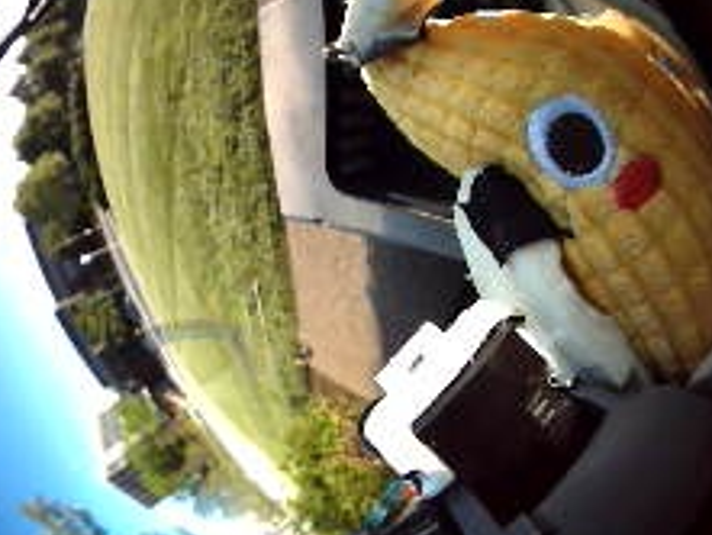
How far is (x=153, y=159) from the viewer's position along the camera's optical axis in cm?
232.8

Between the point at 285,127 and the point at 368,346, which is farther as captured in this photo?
the point at 368,346

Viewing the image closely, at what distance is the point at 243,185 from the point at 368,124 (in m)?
1.428

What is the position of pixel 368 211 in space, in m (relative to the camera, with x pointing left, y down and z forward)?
(-0.031, -0.125, 0.543)

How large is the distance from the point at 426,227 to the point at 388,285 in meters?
0.792

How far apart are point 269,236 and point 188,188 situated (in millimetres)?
1306

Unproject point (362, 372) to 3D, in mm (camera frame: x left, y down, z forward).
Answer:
(-65, 752, 1688)

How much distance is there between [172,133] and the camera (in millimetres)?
1833

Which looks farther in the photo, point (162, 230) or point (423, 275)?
point (162, 230)

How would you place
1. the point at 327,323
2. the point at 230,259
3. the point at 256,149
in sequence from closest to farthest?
1. the point at 256,149
2. the point at 327,323
3. the point at 230,259

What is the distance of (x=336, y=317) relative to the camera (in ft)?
5.247

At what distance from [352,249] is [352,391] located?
4.080 feet

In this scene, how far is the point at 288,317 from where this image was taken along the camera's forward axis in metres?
1.936

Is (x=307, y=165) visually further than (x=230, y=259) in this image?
No

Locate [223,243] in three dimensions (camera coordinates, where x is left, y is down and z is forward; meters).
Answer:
(1.219, -0.243, 2.066)

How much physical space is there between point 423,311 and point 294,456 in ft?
5.176

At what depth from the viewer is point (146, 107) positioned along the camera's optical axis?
1938 millimetres

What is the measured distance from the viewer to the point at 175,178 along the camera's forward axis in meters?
2.164

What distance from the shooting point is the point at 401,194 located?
0.388 m

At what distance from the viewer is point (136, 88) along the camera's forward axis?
188.0 centimetres

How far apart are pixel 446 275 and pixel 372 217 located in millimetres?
642

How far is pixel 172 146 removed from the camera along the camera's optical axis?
1918 millimetres

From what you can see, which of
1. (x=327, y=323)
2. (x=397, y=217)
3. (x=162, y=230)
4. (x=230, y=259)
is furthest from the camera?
(x=162, y=230)
